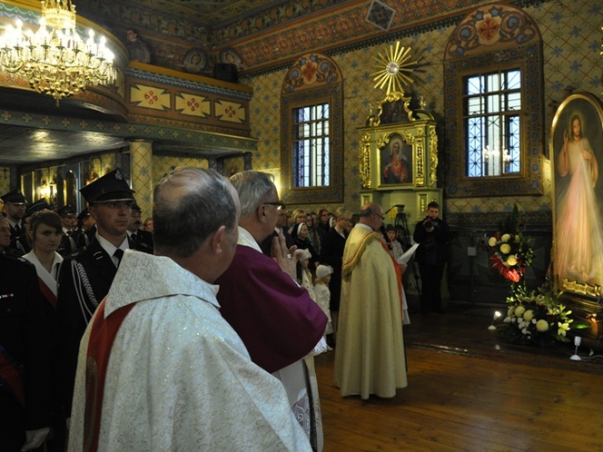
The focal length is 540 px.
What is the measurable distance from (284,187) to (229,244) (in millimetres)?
11709

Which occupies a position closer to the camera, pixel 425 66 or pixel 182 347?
pixel 182 347

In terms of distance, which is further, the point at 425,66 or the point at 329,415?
the point at 425,66

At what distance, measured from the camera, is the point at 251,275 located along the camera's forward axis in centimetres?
193

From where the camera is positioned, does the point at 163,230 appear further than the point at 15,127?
No

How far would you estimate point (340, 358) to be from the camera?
17.0 feet

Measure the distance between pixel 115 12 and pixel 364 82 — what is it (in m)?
6.27

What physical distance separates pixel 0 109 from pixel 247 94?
594 centimetres

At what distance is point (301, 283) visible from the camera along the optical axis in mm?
4059

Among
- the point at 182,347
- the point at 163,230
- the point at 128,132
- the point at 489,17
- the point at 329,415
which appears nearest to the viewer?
the point at 182,347

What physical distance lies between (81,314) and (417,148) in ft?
28.1

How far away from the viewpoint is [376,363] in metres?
4.93

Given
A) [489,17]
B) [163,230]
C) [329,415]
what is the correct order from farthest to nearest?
[489,17] → [329,415] → [163,230]

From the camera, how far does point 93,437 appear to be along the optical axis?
129cm

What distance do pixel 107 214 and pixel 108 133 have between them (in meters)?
8.97

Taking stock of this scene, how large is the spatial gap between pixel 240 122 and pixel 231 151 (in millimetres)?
774

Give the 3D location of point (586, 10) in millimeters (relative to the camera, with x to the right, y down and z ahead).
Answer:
(4516, -3421, 8558)

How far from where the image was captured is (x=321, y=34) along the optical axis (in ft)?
40.2

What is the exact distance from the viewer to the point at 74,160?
14.8 meters

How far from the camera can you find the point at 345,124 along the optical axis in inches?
466

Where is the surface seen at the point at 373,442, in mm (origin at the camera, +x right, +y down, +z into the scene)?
(520, 1559, 3910)

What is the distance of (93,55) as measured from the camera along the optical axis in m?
7.50

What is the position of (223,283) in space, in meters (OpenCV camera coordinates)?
(-0.28, 0.21, 1.96)
